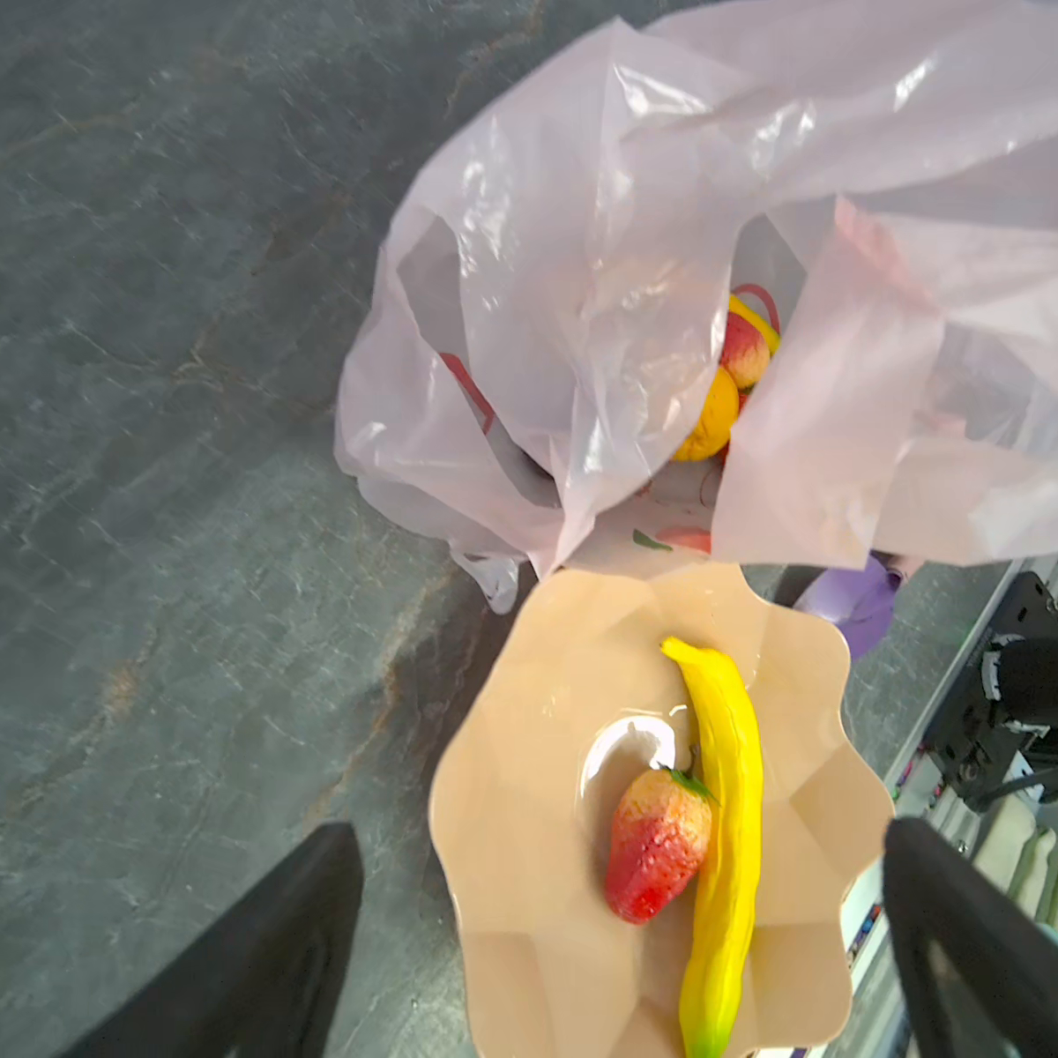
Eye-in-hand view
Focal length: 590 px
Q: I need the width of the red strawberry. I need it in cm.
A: 4.9 cm
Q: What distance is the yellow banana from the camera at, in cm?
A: 30.3 cm
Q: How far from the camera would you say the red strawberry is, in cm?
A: 29.1 cm
